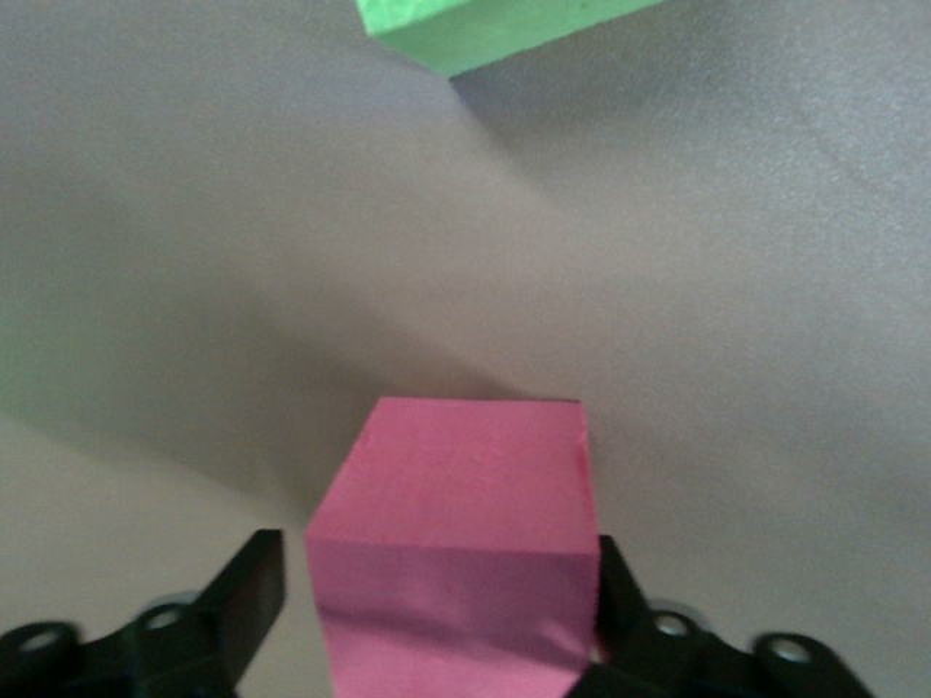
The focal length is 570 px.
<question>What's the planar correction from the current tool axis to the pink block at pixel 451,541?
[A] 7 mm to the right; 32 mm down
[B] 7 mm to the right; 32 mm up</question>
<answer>B</answer>
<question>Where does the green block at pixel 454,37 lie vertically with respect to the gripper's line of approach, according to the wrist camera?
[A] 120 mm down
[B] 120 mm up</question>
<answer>B</answer>
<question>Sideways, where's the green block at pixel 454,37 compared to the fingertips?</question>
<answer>8 mm to the right.</answer>
